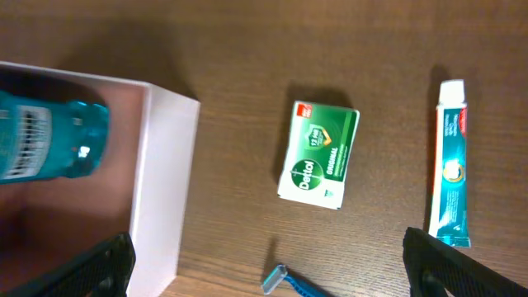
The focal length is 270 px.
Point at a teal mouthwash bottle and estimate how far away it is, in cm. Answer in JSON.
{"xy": [54, 133], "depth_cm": 21.9}
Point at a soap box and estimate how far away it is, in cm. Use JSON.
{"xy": [323, 127], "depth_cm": 23.1}
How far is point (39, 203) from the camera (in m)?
0.302
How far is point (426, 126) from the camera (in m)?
0.246
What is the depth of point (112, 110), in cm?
28.9
